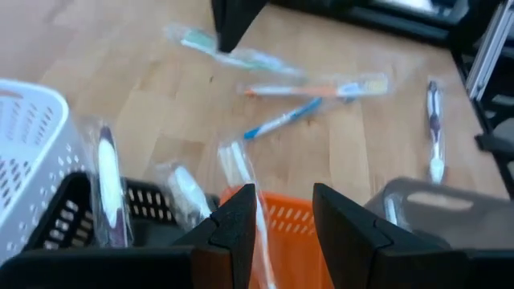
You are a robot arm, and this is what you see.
**From fingertips to the white perforated basket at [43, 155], what's the distance? Tell me briefly.**
The fingertips are 145 millimeters from the white perforated basket.

**left or right of the gripper, the toothbrush at [307, 109]? Tell me briefly.**
My answer: right.

